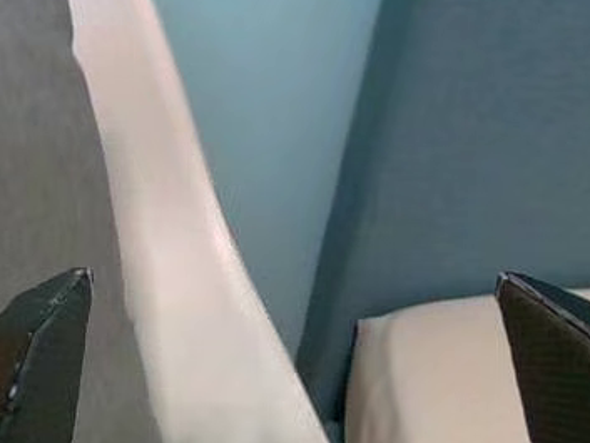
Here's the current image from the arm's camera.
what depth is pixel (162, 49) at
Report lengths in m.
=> 0.499 metres
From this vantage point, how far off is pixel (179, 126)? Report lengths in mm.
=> 537 millimetres
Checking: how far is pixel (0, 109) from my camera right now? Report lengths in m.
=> 0.234 metres
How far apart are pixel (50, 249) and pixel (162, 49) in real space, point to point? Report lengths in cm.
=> 28.7 centimetres
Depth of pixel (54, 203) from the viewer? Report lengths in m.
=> 0.247 metres
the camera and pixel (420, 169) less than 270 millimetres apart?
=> no
